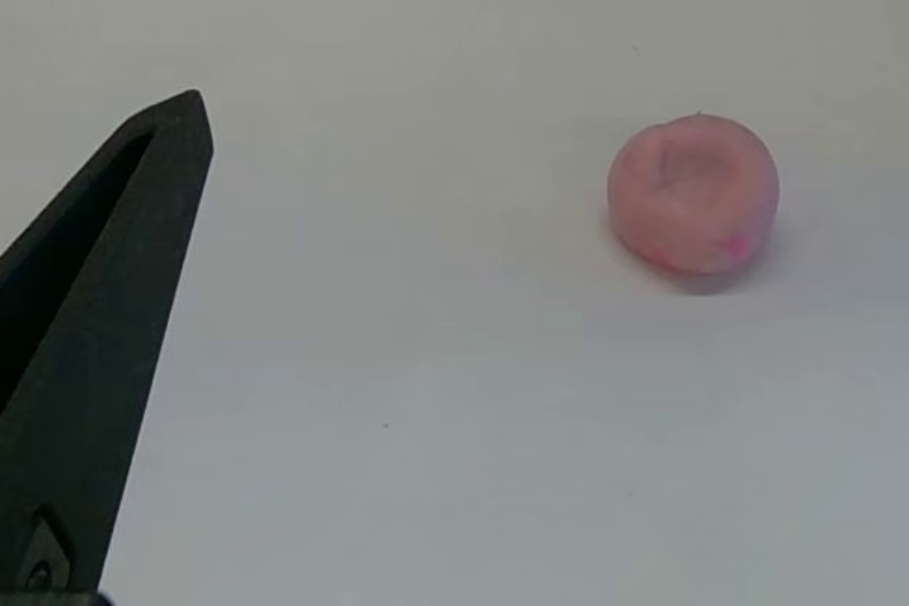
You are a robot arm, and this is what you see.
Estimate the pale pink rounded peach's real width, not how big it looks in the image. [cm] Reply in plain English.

5.8 cm or so.

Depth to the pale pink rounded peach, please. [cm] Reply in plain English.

Close to 33.9 cm.

